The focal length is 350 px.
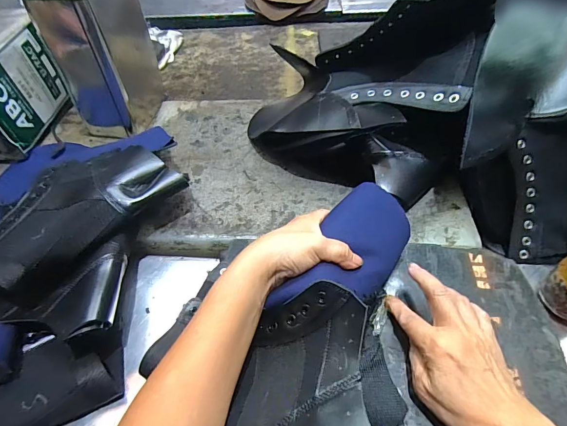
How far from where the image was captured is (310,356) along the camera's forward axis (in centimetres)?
28.5

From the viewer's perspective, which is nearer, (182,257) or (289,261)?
(289,261)

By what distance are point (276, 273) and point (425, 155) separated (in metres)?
0.269

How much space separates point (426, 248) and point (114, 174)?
0.370m

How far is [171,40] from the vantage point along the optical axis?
83.8 centimetres

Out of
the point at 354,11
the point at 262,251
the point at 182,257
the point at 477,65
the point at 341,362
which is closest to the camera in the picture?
the point at 341,362

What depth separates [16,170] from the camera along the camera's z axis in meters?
0.566

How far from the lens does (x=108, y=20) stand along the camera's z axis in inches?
20.32

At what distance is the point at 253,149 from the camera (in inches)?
21.15

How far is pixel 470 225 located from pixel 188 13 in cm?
91.0

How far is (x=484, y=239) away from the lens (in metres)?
0.459

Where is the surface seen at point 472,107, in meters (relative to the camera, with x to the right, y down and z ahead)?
(0.199, -0.112, 0.396)

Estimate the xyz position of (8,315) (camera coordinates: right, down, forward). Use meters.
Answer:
(-0.298, 0.111, 0.359)

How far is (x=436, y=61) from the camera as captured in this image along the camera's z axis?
44.0 centimetres

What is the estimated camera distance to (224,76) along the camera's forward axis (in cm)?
76.1

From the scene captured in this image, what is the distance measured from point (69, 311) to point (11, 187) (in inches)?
13.02

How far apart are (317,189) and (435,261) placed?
0.559 feet

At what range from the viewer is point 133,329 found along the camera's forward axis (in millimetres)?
393

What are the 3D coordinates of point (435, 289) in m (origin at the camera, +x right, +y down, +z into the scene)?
(0.132, 0.067, 0.316)

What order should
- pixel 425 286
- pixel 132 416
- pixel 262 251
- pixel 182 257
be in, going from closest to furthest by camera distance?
pixel 132 416 → pixel 262 251 → pixel 425 286 → pixel 182 257

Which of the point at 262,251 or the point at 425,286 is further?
the point at 425,286

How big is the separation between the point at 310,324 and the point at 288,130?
25.9 centimetres
